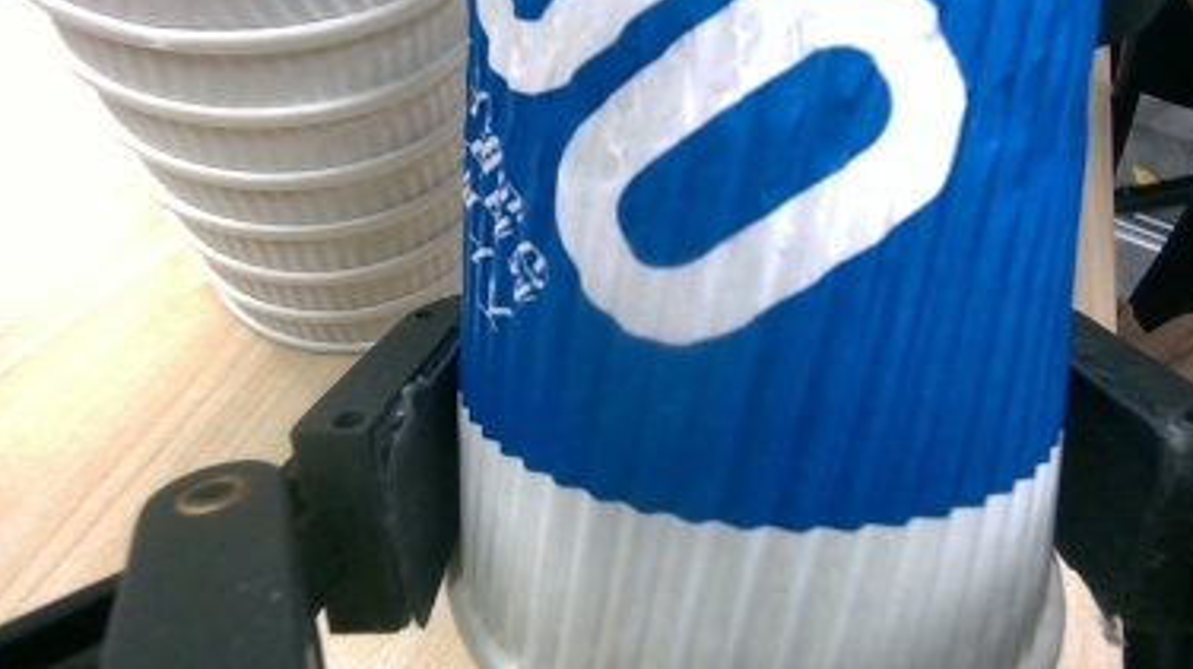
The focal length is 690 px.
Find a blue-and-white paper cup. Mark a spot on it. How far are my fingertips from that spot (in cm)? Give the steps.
Where the fingertips would meet: pixel (728, 334), depth ~ 11.4 cm
Blue-and-white paper cup: pixel (775, 160), depth ~ 4.6 cm
Ahead = object depth - fingertip depth = 4.6 - 11.4 = -6.8 cm
Right of the fingertips ~ -0.3 cm
Down from the fingertips ~ -1.6 cm
Straight-line distance = sqrt(ahead**2 + right**2 + down**2) = sqrt((-6.8)**2 + (-0.3)**2 + (-1.6)**2) = 7.0 cm
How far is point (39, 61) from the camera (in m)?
0.220
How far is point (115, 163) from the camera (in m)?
0.202
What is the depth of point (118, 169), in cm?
20.1
